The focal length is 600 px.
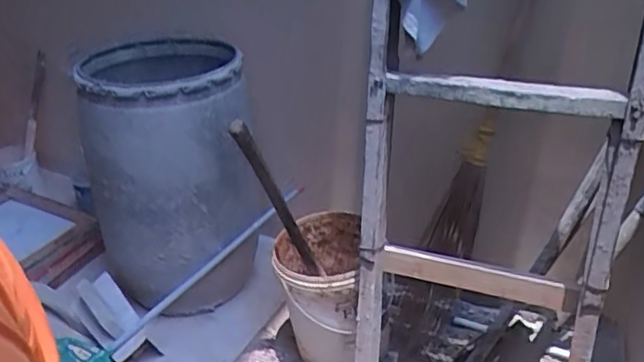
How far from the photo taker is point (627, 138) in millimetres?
1010

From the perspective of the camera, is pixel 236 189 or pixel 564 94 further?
pixel 236 189

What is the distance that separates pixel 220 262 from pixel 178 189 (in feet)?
1.123

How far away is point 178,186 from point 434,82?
30.57 inches

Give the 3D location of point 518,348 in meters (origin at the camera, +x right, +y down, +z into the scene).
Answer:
(0.519, 0.443, 1.594)

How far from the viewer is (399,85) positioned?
114.3 cm

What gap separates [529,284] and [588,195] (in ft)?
0.973

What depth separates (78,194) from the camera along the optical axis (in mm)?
2142

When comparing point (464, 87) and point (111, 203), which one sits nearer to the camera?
point (464, 87)

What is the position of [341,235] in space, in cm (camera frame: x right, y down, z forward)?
(5.7, 15.8, 175.2)

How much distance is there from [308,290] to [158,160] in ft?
1.649

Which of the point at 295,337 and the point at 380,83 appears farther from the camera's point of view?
the point at 295,337

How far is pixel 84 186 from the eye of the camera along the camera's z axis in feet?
6.977

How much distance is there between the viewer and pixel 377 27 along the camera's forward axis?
3.514ft

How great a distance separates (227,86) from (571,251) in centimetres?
94.0

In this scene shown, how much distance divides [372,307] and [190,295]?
0.695 metres

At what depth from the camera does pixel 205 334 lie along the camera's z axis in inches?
72.15

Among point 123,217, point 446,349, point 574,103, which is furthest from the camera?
point 446,349

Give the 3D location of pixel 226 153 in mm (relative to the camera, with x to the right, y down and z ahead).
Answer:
(-248, -72, 1564)

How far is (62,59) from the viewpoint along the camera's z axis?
1536 millimetres

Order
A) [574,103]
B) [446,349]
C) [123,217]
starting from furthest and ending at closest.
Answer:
[446,349]
[123,217]
[574,103]

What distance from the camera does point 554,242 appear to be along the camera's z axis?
1495 mm

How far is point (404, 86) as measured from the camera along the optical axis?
1167 millimetres
